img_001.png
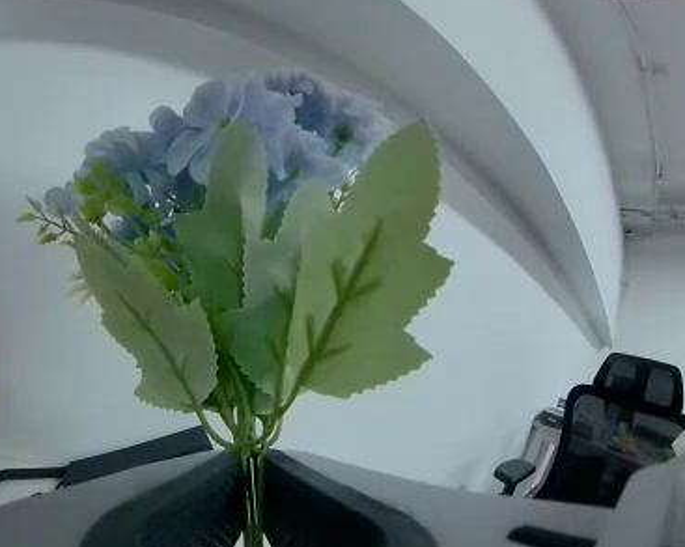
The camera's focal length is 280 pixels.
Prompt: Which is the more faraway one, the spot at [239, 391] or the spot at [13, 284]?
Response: spot at [13, 284]

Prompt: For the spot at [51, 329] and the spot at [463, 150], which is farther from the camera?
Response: spot at [463, 150]

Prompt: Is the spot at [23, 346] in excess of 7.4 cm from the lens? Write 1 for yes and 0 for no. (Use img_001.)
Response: 1

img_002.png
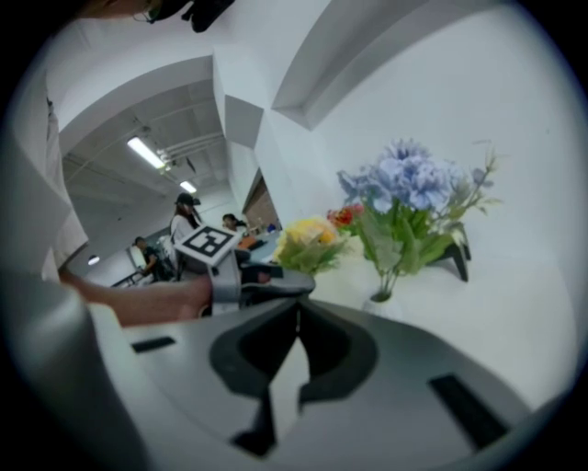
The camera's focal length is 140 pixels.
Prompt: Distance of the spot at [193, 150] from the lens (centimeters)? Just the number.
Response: 225.9

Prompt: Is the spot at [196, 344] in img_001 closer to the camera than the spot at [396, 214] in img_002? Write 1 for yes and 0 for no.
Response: 1

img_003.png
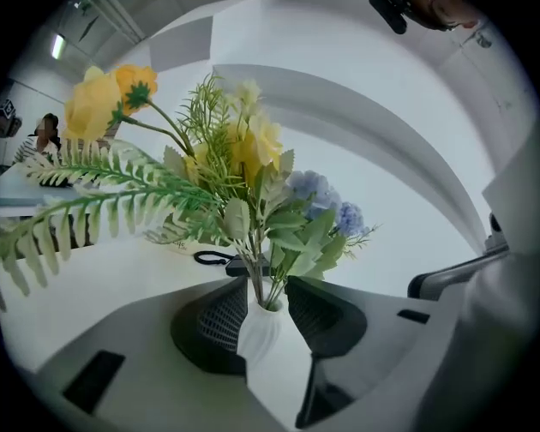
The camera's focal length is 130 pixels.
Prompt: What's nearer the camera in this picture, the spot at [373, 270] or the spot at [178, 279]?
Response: spot at [178, 279]

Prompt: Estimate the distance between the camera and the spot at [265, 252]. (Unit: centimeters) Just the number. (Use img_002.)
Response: 108.3

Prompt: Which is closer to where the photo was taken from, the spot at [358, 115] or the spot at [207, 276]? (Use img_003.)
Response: spot at [207, 276]

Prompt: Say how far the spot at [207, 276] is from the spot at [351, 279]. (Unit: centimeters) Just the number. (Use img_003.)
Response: 54.3

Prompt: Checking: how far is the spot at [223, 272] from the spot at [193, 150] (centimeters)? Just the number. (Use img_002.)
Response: 347.8

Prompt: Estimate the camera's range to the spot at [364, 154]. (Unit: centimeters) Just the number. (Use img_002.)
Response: 41.6

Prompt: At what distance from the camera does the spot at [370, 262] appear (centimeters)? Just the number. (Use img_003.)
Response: 45.6

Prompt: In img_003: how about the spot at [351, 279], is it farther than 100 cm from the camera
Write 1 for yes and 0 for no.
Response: 0

